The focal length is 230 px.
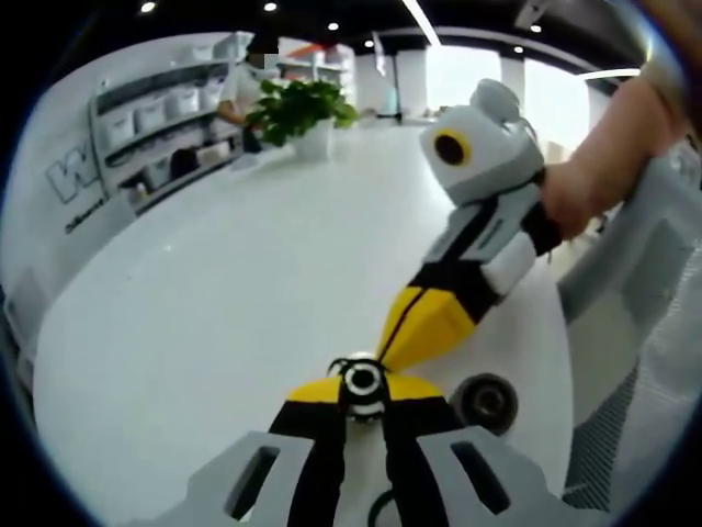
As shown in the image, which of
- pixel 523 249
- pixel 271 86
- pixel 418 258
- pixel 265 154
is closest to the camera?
pixel 523 249

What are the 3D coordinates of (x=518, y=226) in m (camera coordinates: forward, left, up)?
(0.094, -0.079, 0.021)

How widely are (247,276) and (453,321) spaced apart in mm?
218

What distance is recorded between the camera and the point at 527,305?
0.556 ft

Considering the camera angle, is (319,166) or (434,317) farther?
(319,166)

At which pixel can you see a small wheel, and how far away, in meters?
[363,377], 0.124 meters

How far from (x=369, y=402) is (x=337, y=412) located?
0.044m

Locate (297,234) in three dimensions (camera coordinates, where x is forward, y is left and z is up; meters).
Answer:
(0.298, 0.079, 0.047)

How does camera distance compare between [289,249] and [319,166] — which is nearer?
[289,249]

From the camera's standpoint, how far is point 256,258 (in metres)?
0.265

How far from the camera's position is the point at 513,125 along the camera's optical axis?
0.329 feet

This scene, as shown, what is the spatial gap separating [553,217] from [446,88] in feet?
17.124

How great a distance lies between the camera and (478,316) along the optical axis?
0.100 meters

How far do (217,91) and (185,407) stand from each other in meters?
2.459

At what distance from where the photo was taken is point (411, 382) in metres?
0.095

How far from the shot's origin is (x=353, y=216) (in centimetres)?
32.3

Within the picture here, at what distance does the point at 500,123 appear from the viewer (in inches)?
4.04

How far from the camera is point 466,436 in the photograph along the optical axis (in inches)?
2.04
